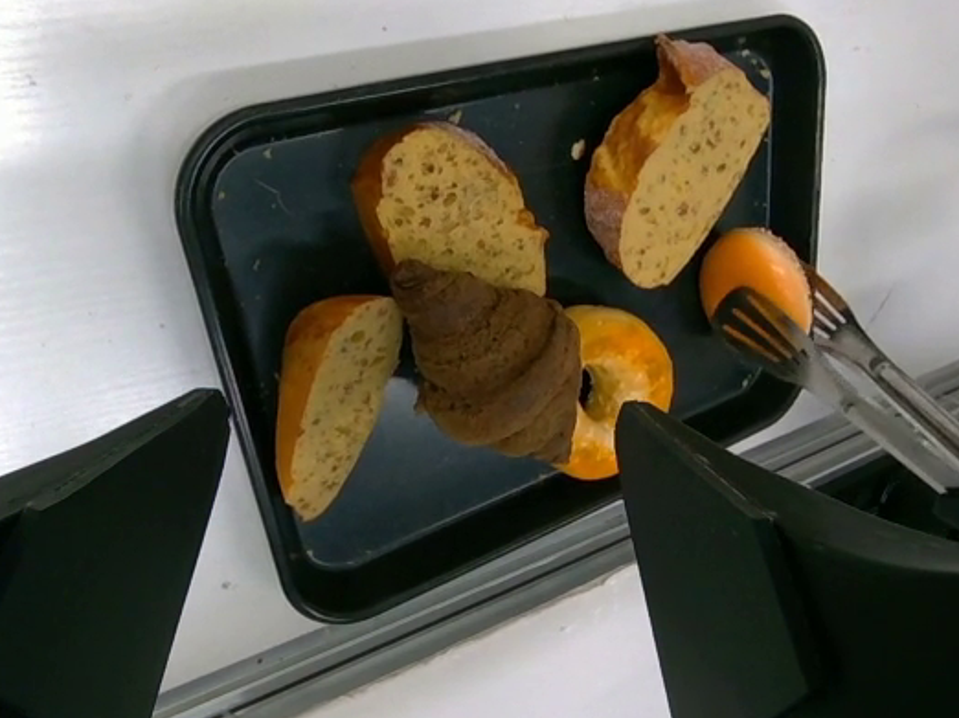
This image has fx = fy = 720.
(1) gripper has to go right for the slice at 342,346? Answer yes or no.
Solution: No
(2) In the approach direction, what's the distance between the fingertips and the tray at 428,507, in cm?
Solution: Approximately 8.4cm.
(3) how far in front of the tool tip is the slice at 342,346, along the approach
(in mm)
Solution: The slice at 342,346 is 90mm ahead.
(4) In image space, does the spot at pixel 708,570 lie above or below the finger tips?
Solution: In the picture, the spot at pixel 708,570 is below the finger tips.
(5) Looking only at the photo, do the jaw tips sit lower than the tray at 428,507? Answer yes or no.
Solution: No.
